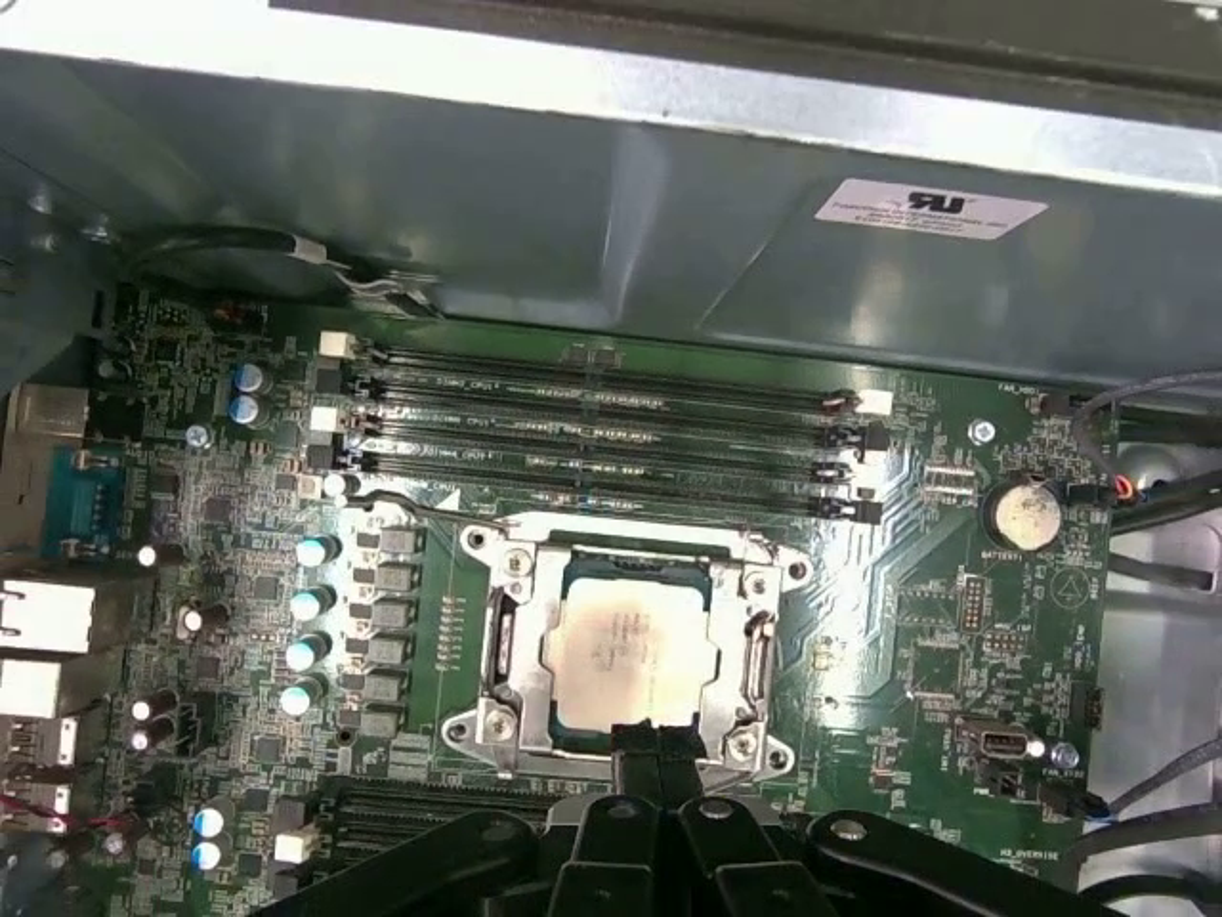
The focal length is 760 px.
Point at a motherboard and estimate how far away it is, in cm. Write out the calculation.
Position in the image: (346, 497)
Endpoints: (136, 602), (1100, 624)
Size in pixels = √((1100 - 136)² + (624 - 602)²) = 964 px
True size ≈ 28.7 cm
Depth = focal length · true size / size in pixels = 760 · 28.7 / 964 = 22.6 cm
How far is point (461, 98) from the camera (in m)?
0.073
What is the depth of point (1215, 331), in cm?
16.2
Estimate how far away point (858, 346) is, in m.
0.217
